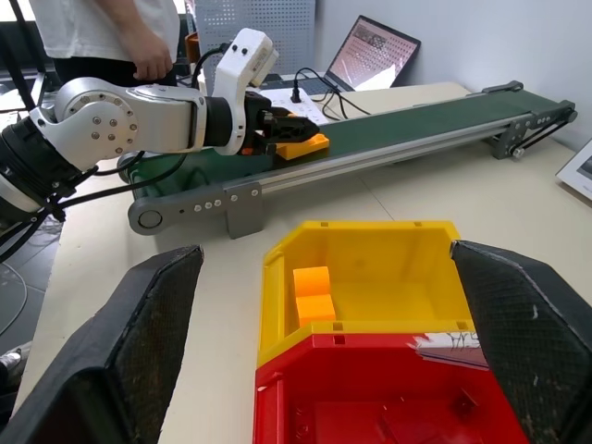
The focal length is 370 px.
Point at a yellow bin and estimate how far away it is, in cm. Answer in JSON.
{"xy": [395, 282], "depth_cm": 37.3}
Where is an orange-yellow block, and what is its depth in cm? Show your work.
Position in the image: (313, 307)
Endpoints: (298, 312), (332, 305)
Apparent size = sqrt((332 - 298)^2 + (312 - 305)^2) = 35 px
Physical size: about 2.9 cm
Distance = focal length * physical size / apparent size = 370 * 2.9 / 35 = 30.7 cm
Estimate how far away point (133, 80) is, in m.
0.954
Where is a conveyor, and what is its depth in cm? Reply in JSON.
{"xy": [509, 116], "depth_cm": 57.0}
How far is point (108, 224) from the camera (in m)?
0.442
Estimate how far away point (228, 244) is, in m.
0.419
